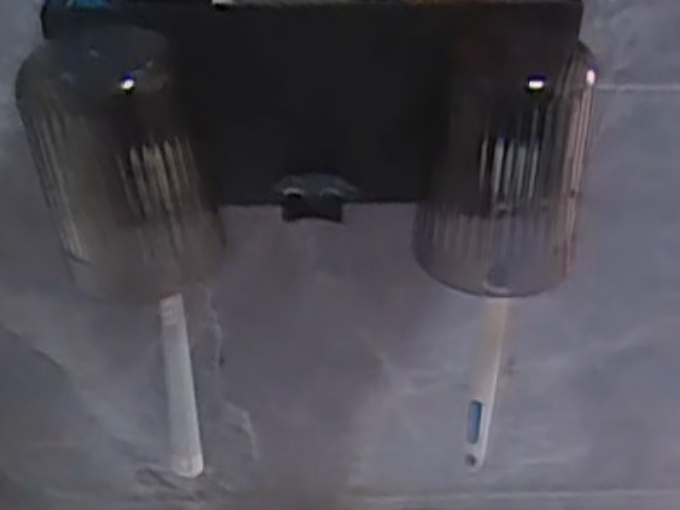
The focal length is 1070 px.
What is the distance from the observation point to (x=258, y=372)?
632 millimetres

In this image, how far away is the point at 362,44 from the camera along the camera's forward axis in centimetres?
39.2

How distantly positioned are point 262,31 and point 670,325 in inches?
13.42

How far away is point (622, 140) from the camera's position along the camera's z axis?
565mm

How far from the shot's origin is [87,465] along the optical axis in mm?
673

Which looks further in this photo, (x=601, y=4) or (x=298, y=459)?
(x=298, y=459)

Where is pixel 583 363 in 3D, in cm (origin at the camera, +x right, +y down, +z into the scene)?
(14.6, 6.5, 64.6)

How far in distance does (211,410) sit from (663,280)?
277 millimetres

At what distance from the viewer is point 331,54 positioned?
15.98 inches

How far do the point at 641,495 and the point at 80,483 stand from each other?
369 millimetres

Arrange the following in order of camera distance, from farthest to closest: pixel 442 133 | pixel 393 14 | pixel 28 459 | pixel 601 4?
pixel 28 459
pixel 601 4
pixel 442 133
pixel 393 14

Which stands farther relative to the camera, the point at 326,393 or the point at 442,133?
the point at 326,393

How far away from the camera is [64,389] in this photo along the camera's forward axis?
0.64 m

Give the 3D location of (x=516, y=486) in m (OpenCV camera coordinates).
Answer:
(0.116, 0.152, 0.705)

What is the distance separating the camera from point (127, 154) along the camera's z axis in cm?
40.9

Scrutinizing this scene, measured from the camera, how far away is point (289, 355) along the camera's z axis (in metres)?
0.63

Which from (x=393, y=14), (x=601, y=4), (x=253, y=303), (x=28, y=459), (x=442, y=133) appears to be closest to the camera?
(x=393, y=14)

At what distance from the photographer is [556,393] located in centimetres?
66.1

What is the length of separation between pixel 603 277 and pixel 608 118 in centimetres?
9.6

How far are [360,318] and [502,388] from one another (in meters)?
0.10

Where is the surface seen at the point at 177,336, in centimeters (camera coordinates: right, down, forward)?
(-7.5, 3.8, 49.1)

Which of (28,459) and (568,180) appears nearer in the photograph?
(568,180)

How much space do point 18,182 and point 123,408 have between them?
16.4 centimetres
